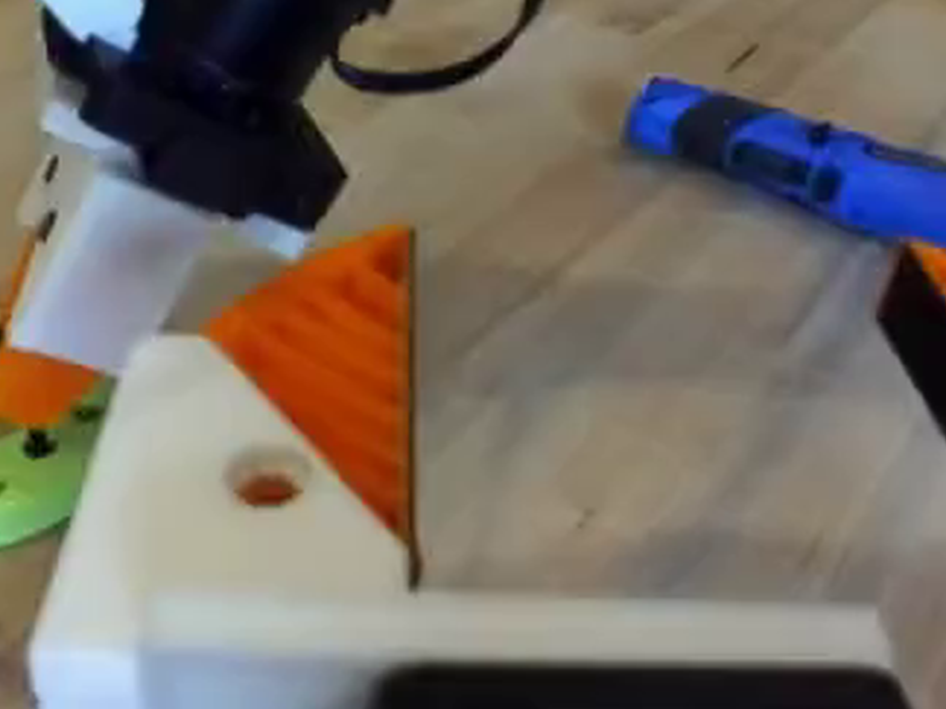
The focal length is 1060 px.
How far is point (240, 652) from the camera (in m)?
0.09
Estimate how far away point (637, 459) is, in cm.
38.9
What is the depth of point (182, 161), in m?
0.25
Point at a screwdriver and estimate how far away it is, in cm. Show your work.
Position in the image: (880, 188)
Edges: (860, 232), (887, 143)
Size in pixels = √((887 − 860)² + (232 − 143)²) = 93 px
Real size ≈ 4.4 cm
Depth = focal length × real size / size in pixels = 1060 × 4.4 / 93 = 50.2 cm
